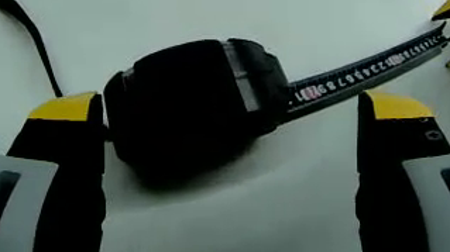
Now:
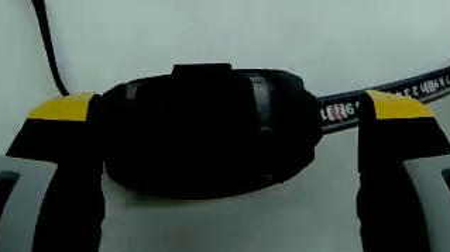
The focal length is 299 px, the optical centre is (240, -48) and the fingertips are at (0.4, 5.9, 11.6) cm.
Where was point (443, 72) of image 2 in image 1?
[406, 45]
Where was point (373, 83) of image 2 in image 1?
[340, 65]
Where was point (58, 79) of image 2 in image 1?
[59, 93]
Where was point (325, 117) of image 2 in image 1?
[300, 98]
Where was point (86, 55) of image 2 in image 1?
[82, 73]
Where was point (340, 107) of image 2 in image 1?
[313, 89]
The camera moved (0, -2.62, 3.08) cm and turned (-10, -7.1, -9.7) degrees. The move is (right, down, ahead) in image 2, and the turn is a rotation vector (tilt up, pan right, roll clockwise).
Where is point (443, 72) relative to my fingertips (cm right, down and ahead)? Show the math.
Match in image 1: (406, 45)
Lens distortion: too large to triangulate
Depth ≈ 20.9 cm
Right of the camera ≈ 18.5 cm
Down from the camera ≈ 11.0 cm
Offset = (right, down, depth) − fingertips = (18.5, 11.0, 20.9) − (0.4, 5.9, 11.6) = (18.1, 5.1, 9.3) cm
Between the fingers? no
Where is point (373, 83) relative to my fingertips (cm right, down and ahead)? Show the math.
Match in image 1: (340, 65)
Lens distortion: too large to triangulate
Depth ≈ 20.0 cm
Right of the camera ≈ 10.3 cm
Down from the camera ≈ 10.3 cm
Offset = (right, down, depth) − fingertips = (10.3, 10.3, 20.0) − (0.4, 5.9, 11.6) = (9.9, 4.4, 8.4) cm
Between the fingers? no
